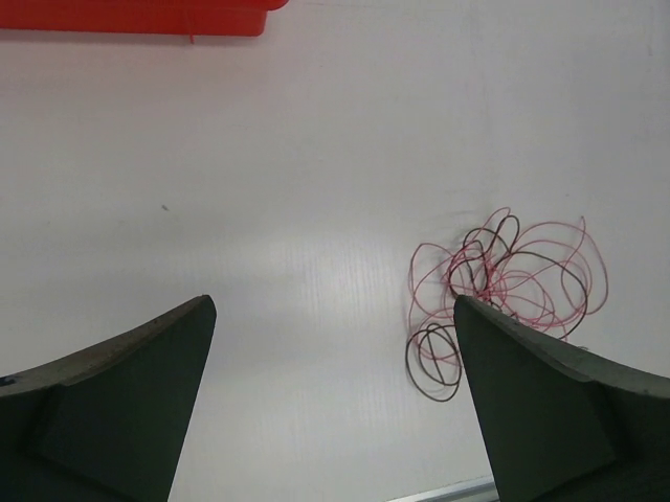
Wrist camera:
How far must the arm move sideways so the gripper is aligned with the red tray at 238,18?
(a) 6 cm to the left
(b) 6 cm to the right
a
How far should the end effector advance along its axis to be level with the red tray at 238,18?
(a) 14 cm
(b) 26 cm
b
